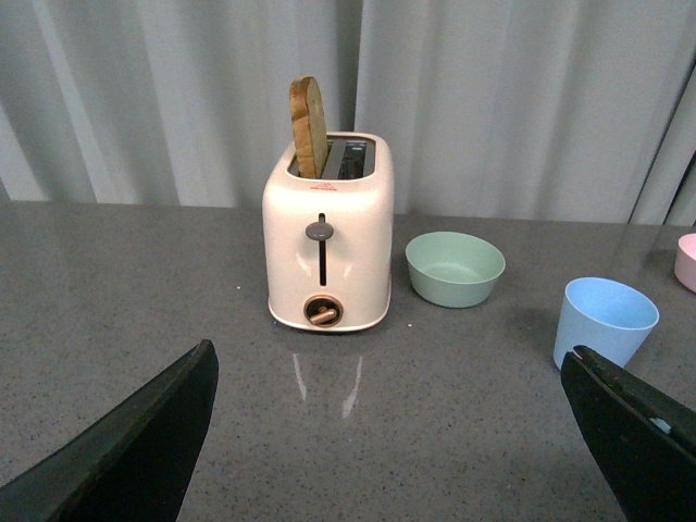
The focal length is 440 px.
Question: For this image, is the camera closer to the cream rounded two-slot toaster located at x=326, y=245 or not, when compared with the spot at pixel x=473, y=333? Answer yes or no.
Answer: yes

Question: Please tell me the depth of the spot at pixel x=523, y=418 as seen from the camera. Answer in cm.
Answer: 38

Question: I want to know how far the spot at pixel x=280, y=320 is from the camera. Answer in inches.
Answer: 18

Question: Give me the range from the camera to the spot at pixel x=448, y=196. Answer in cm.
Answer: 72

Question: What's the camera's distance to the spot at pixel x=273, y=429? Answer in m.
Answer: 0.37

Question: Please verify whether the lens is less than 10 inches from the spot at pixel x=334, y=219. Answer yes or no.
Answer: no

